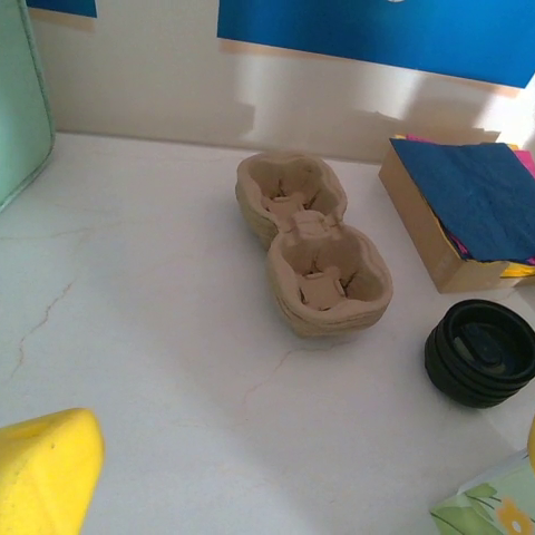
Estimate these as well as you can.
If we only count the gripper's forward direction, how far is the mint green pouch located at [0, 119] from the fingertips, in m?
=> Approximately 0.328 meters.
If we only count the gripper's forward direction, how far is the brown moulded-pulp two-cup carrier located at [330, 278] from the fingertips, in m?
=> Approximately 0.318 meters.
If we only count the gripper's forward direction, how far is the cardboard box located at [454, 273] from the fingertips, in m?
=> Approximately 0.350 meters.
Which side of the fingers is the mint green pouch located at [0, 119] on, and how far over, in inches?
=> 10.8 inches to the left.
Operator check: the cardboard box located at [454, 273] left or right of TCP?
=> Right.
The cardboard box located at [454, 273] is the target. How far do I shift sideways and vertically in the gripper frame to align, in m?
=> 0.152 meters to the right and 0.137 meters down.
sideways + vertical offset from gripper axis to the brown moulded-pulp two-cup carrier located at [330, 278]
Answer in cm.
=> 1.9 centimeters to the right and 12.6 centimeters down.
